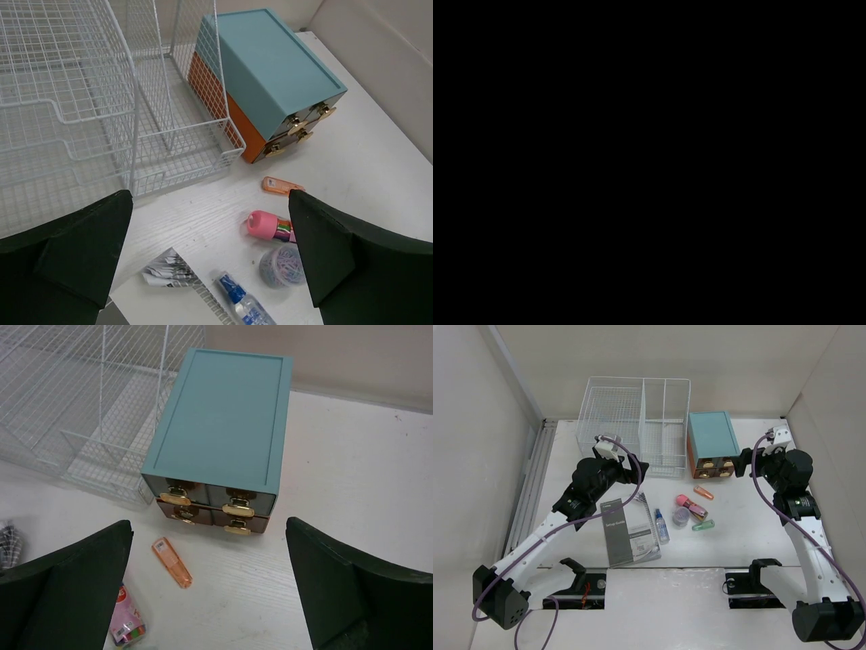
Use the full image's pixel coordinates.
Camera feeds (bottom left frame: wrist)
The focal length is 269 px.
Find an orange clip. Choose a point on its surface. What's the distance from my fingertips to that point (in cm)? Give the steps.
Where the fingertips would meet: pixel (208, 524), depth ≈ 14.9 cm
Orange clip: pixel (173, 564), depth ≈ 39.8 cm
Ahead = object depth - fingertip depth = 39.8 - 14.9 = 24.9 cm
Right of the fingertips ≈ -6.1 cm
Down from the fingertips ≈ 9.2 cm
Total distance = sqrt(ahead^2 + right^2 + down^2) = sqrt(24.9^2 + (-6.1)^2 + 9.2^2) = 27.2 cm
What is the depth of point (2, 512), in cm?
46.4
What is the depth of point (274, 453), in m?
0.317
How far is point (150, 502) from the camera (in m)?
0.460
